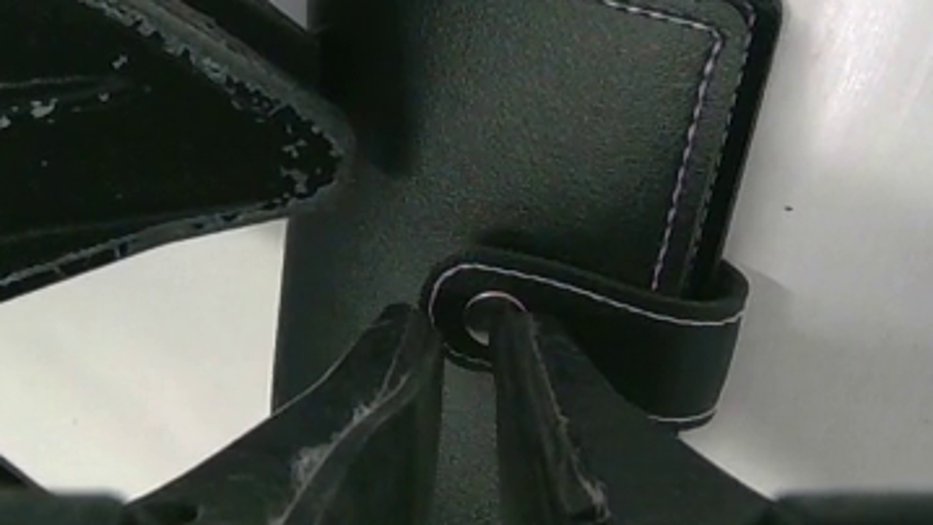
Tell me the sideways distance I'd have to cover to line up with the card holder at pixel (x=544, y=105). right: 1.0 cm
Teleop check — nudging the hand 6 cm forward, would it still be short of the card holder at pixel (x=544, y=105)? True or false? false
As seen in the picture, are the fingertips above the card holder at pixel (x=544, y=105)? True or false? false
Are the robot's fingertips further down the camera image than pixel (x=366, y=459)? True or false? false
